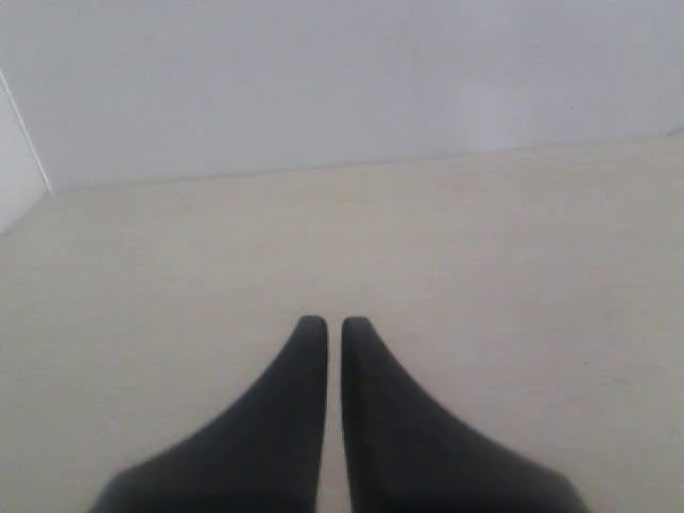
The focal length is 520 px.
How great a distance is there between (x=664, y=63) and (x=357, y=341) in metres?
0.614

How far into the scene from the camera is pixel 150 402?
360mm

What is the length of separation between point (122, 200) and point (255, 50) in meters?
0.250

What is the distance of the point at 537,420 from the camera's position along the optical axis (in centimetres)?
31.4

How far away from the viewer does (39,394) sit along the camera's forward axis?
37.7 cm

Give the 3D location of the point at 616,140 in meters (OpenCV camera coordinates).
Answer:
(0.321, -0.107, 0.619)

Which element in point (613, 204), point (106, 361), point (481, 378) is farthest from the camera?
point (613, 204)

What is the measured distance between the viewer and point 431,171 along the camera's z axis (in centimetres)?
63.1

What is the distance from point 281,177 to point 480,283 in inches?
12.57

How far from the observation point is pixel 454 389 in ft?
1.119

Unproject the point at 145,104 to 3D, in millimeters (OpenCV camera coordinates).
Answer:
(-222, -147, 604)

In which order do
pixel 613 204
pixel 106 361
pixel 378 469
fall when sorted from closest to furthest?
pixel 378 469 → pixel 106 361 → pixel 613 204

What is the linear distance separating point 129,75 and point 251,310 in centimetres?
32.6

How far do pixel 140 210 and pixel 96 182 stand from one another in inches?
3.35

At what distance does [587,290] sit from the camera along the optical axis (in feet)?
1.354

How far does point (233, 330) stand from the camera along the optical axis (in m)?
0.415

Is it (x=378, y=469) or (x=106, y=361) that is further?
(x=106, y=361)

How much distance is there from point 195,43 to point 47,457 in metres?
0.418

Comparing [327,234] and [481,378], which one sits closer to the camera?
[481,378]

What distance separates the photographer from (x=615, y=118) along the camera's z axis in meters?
0.605

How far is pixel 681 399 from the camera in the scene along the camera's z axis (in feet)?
1.038

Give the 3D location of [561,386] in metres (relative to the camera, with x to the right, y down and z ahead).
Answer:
(0.139, 0.097, 0.334)
